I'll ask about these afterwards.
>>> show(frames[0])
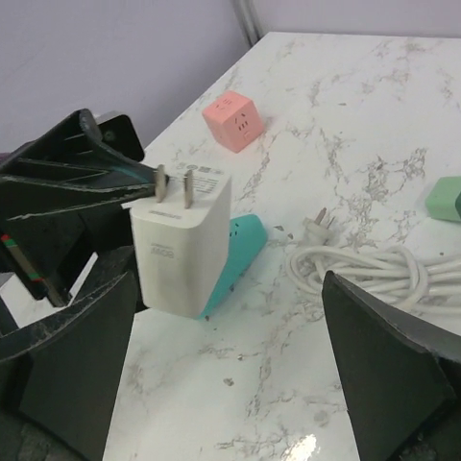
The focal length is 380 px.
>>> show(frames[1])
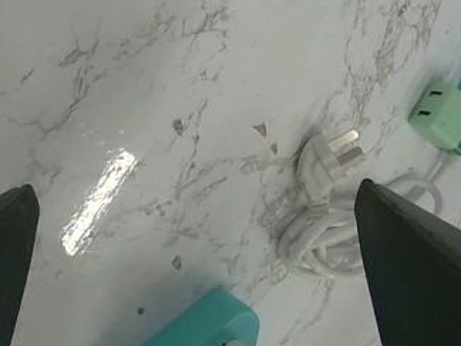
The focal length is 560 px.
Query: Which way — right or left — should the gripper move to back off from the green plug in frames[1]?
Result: Left.
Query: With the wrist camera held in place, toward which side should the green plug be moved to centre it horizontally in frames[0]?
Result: Left.
